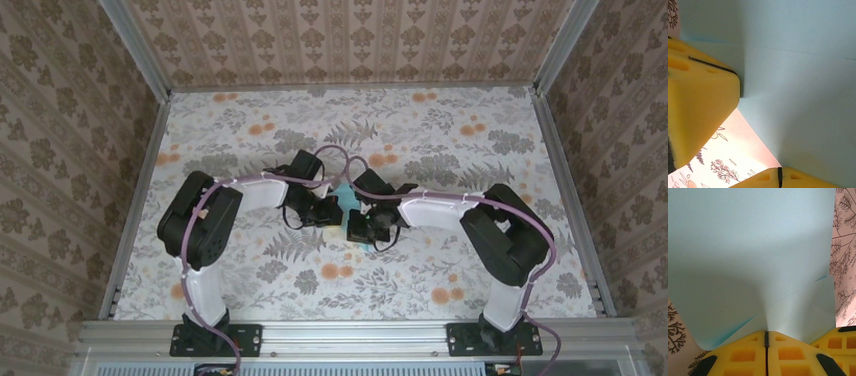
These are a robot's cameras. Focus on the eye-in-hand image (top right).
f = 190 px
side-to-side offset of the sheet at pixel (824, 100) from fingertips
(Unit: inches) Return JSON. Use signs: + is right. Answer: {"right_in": 0.7}
